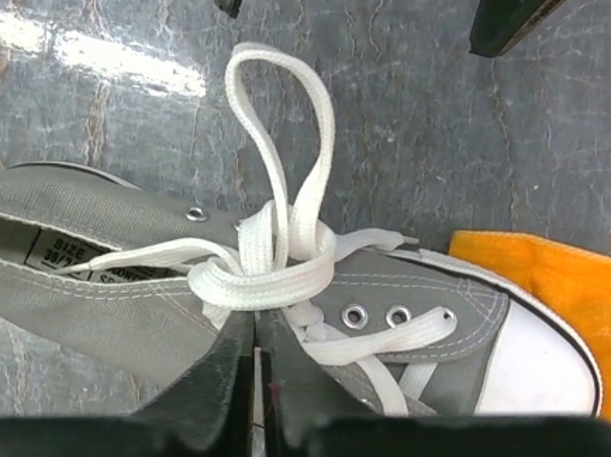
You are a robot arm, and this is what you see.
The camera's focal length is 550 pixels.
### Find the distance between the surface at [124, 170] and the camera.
It's about 22.5 cm away.

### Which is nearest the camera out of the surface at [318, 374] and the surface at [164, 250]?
The surface at [318, 374] is in front.

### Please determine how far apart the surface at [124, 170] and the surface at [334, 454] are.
Roughly 20.9 cm.

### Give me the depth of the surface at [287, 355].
I'd say 11.0 cm.

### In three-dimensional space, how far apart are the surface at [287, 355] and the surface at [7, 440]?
The distance is about 8.0 cm.

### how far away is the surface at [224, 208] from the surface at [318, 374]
14.2 cm or so.

